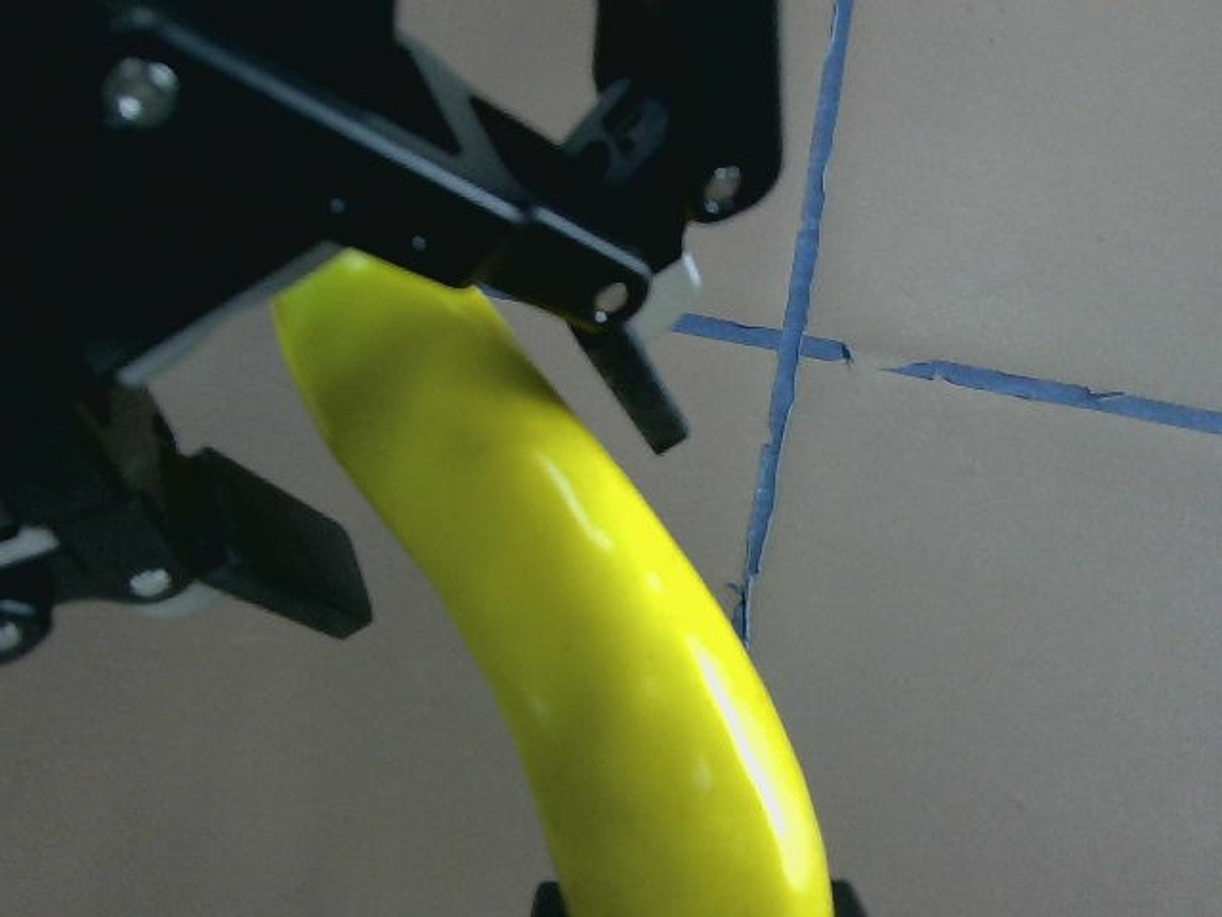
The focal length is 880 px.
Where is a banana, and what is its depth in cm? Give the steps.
Location: (575, 575)
Edge pixels: (467, 648), (674, 541)
Apparent span = sqrt((674 - 467)**2 + (648 - 541)**2) = 233 px
True span ~ 3.4 cm
Depth = focal length * true span / apparent span = 880 * 3.4 / 233 = 12.8 cm
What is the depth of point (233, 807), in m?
0.32
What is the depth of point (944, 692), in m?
0.33
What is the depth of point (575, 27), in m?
0.43
